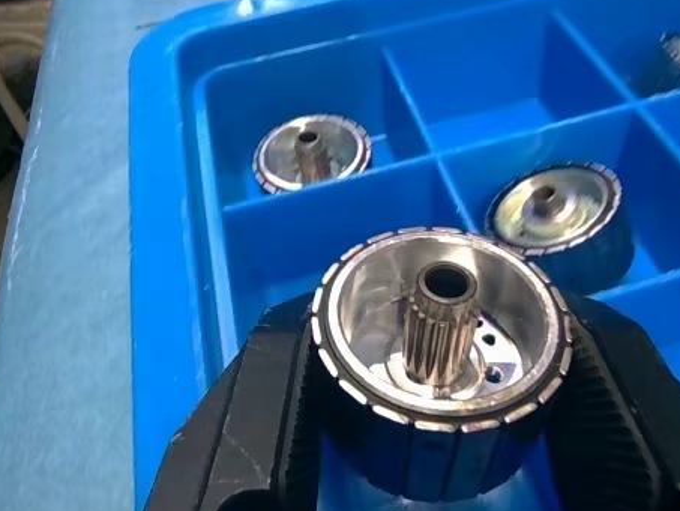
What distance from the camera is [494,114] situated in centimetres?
19.8

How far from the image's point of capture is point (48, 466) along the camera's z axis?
0.490 feet

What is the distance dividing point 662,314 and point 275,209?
9.1 centimetres

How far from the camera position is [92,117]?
0.239 m

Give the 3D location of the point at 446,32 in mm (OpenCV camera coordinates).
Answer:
(32, -66, 175)

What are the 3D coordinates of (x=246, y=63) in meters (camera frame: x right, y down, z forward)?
(-0.026, -0.054, 0.168)

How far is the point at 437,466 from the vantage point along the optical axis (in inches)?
3.07

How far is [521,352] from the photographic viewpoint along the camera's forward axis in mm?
82

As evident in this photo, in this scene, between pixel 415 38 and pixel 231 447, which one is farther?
pixel 415 38

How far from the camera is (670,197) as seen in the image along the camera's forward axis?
0.473 feet

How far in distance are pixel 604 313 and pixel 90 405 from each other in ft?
0.430

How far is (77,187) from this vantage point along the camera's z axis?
0.700 feet

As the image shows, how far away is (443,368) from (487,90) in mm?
138

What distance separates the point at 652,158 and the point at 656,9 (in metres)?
0.070

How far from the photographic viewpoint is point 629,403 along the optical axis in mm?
67

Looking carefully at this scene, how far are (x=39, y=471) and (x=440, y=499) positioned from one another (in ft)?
0.362

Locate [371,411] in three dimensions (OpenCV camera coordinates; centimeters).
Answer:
(0.4, 1.9, 7.3)

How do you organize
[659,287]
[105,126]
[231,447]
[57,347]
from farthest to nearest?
[105,126], [57,347], [659,287], [231,447]

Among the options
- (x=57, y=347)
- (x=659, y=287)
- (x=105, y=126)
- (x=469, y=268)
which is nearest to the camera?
(x=469, y=268)

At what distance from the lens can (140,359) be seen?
0.350 feet

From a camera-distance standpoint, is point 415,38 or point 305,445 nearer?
point 305,445

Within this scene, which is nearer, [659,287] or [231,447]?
[231,447]

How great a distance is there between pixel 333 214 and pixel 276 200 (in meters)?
0.016
